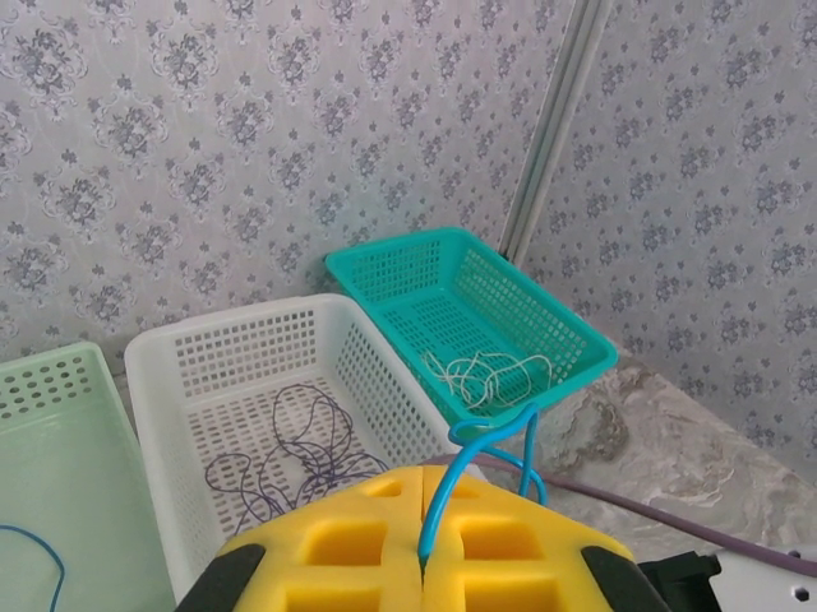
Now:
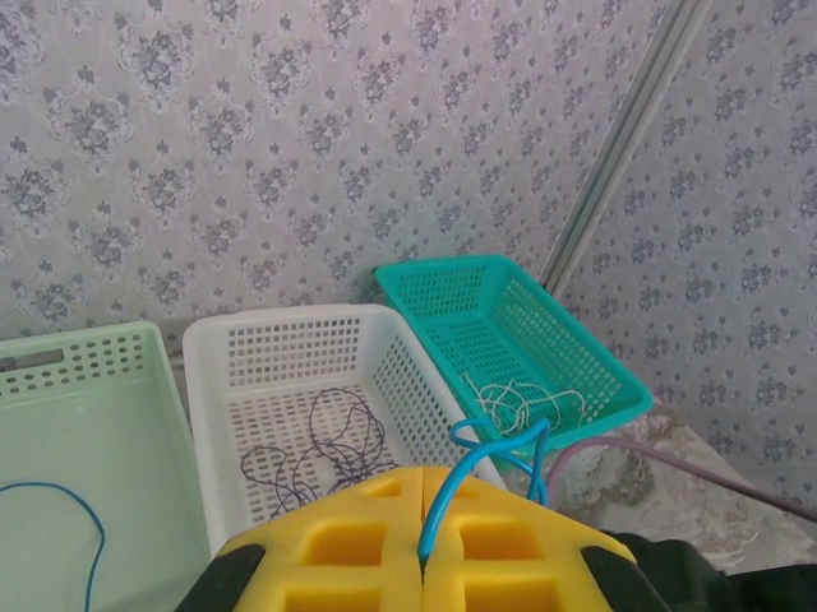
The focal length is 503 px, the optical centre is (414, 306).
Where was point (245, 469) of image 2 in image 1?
[210, 480]
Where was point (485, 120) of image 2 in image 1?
[417, 89]
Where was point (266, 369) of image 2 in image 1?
[221, 374]
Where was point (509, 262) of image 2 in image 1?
[464, 232]
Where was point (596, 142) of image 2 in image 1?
[537, 99]
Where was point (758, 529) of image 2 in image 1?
[734, 466]
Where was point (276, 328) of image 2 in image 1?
[225, 331]
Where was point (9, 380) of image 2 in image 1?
out of view
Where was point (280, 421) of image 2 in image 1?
[242, 425]
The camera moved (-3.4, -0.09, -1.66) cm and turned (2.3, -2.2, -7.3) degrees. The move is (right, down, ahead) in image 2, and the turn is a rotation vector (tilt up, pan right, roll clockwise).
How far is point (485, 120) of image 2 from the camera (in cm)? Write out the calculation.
Match in image 1: (417, 89)
Lens distortion: small
Corrected for the turn = (417, 89) rotated by (-2.3, 2.2, 7.3) degrees = (462, 115)
Parallax in x = 462 - 485 = -23 px
Pixels from centre = 462 - 414 = 48 px
Depth = (focal length * move right - pixels from centre * move ahead) / parallax = (503 * (-3.4) - 48 * (-1.66)) / (-23) = (-1710.2 - (-79.68)) / (-23) = -1630.52 / (-23) = 70.9 cm
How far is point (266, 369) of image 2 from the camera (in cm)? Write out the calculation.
Match in image 1: (221, 374)
Lens distortion: small
Corrected for the turn = (221, 374) rotated by (-2.3, 2.2, 7.3) degrees = (234, 370)
Parallax in x = 234 - 266 = -32 px
Pixels from centre = 234 - 414 = -180 px
Depth = (focal length * move right - pixels from centre * move ahead) / parallax = (503 * (-3.4) - (-180) * (-1.66)) / (-32) = (-1710.2 - 298.8) / (-32) = -2009 / (-32) = 62.8 cm
